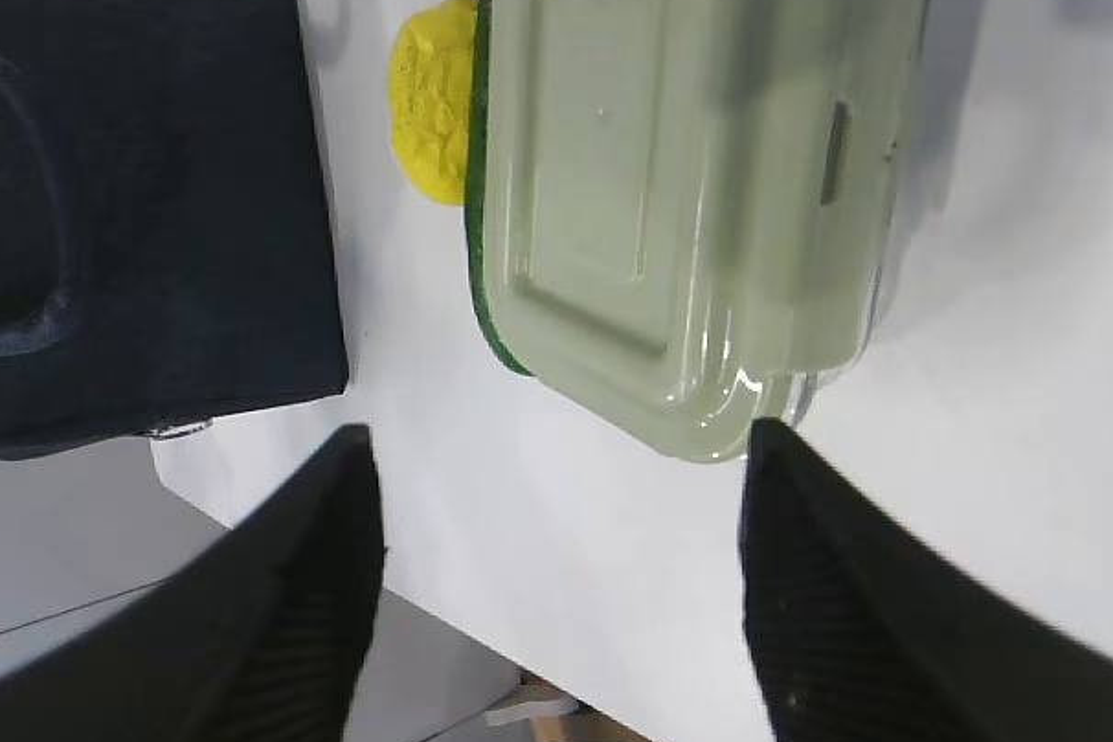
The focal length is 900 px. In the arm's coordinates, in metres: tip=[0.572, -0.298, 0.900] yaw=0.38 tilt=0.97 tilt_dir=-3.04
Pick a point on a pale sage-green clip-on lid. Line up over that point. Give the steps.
Pale sage-green clip-on lid: at (702, 67)
Spot straight below the gripper: (1014, 343)
Offset right in the image ≈ -0.031 m
Offset up in the image ≈ 0.057 m
Image right, in the arm's axes = (cos(yaw), sin(yaw)) = (cos(0.38), sin(0.38)) = (0.929, 0.371)
Image up, in the arm's axes = (-sin(yaw), cos(yaw)) = (-0.371, 0.929)
Move = offset right × image right + offset up × image up = -0.031 × (0.929, 0.371) + 0.057 × (-0.371, 0.929) = (-0.050, 0.041) m
Target = tip + move = (0.572, -0.298) + (-0.050, 0.041) = (0.522, -0.257) m
Distance to move = √((-0.050)² + 0.041²) = 0.065 m
Already lined up (within 0.02 m)? 0.065 ≥ 0.02, so no
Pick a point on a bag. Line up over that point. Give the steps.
Bag: at (151, 250)
Spot straight below the gripper: (1014, 343)
Offset right in the image ≈ -0.328 m
Offset up in the image ≈ -0.011 m (measured parallel to the ground, though from here the point appears above the landing spot)
Image right, in the arm's axes = (cos(yaw), sin(yaw)) = (cos(0.38), sin(0.38)) = (0.929, 0.371)
Image up, in the arm's axes = (-sin(yaw), cos(yaw)) = (-0.371, 0.929)
Move = offset right × image right + offset up × image up = -0.328 × (0.929, 0.371) + (-0.011) × (-0.371, 0.929) = (-0.301, -0.132) m
Target = tip + move = (0.572, -0.298) + (-0.301, -0.132) = (0.271, -0.430) m
Distance to move = √((-0.301)² + (-0.132)²) = 0.329 m
Already lined up (within 0.02 m)? 0.329 ≥ 0.02, so no
